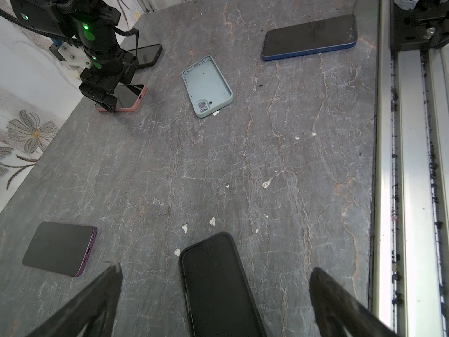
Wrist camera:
If the camera rolled a full turn around its lens axis, which side of the image would the purple-edged dark phone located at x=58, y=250 be on, left or right? Answer: left
Which side of the frame should the arm head for if it wants to avoid the purple-edged dark phone: left or right? Answer: right
